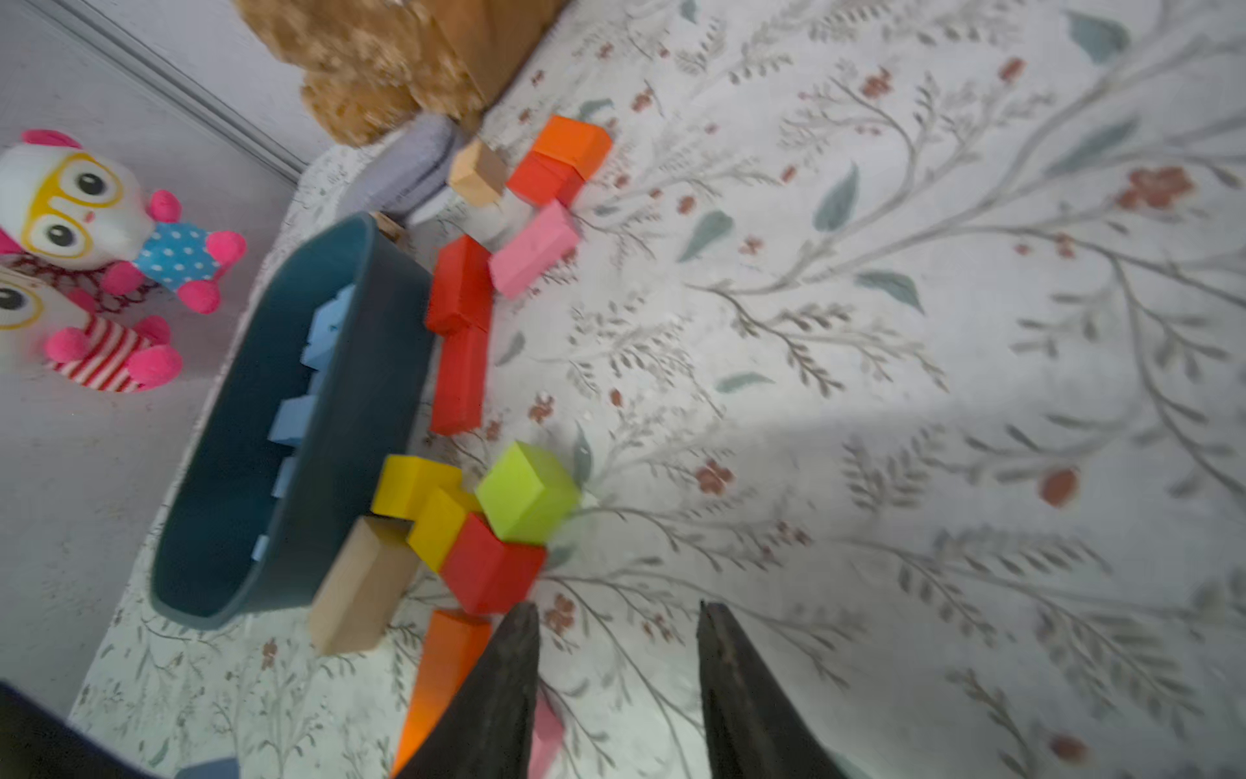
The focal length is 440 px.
[request] In normalised coordinates running from -1 at the left edge to +1 at the right edge, is the blue block seen at <292, 417>'s horizontal coordinate negative or positive?
[reply] Negative
[request] Working up from the photo's lower edge, would the blue block seen at <292, 417> be met sooner than the red cube seen at <490, 569>?
[reply] No
[request] Poking the blue block seen at <292, 417> so it moves away from the image's vertical centre line: left or right side?
[reply] Right
[request] Moving at the same steady speed straight from the camera, which could the gripper reach first, the red cube seen at <490, 569> or the blue block seen at <292, 417>?
[reply] The red cube
[request] Sorting objects by depth in ascending order, with depth measured from the camera, which comes first, the blue block seen at <292, 417> or the red cube seen at <490, 569>?
[reply] The red cube
